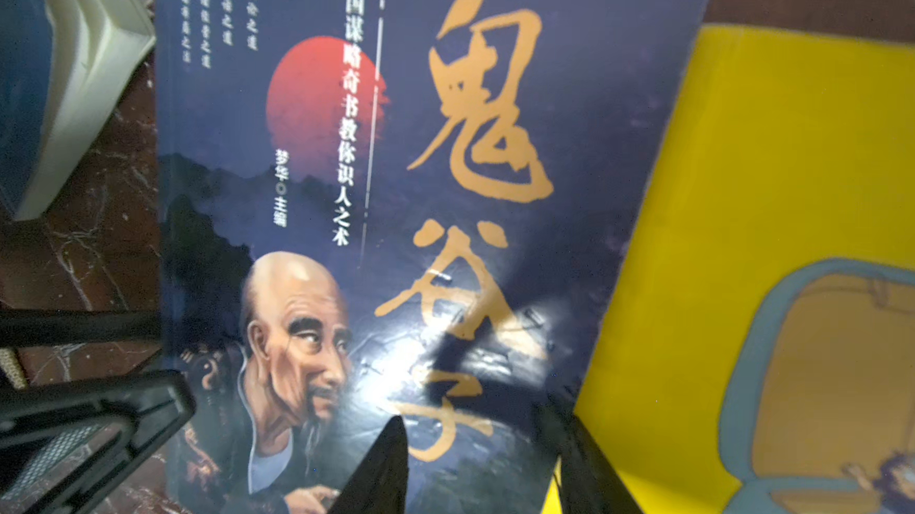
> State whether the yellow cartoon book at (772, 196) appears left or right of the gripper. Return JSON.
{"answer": "right"}
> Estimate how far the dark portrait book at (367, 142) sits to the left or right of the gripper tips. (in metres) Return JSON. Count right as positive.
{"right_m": -0.030}
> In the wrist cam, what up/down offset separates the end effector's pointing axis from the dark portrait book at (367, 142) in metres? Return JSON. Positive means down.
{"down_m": -0.067}
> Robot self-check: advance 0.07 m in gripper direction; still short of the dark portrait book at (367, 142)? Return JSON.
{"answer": false}
